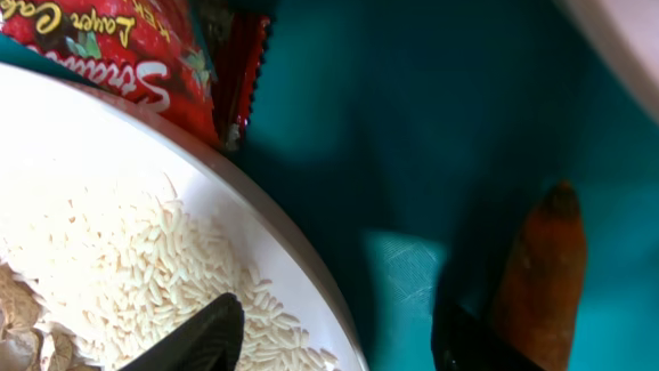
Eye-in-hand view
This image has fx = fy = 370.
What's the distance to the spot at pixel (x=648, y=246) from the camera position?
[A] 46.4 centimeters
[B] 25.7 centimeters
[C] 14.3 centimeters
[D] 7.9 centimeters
D

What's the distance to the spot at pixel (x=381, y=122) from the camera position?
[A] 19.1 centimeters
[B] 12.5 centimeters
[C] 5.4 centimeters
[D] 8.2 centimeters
D

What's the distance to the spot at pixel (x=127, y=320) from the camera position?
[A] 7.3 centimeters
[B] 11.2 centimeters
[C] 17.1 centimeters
B

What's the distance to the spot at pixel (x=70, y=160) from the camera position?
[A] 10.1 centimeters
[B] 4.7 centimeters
A

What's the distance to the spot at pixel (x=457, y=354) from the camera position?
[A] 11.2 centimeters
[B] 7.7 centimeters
B

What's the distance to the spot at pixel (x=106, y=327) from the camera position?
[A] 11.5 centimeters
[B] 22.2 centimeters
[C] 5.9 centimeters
A

